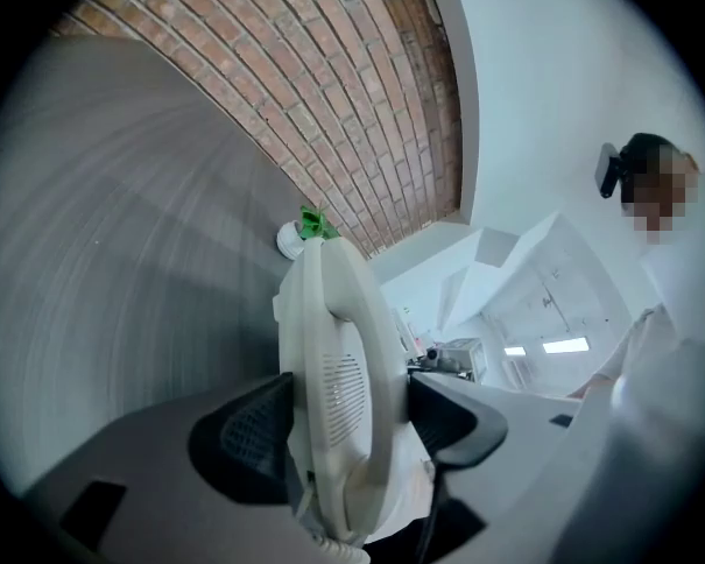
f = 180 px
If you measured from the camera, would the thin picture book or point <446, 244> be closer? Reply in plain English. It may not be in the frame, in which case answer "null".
null
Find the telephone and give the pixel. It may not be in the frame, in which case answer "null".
<336, 385>
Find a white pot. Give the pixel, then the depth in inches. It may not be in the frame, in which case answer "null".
<288, 240>, 9.4 inches
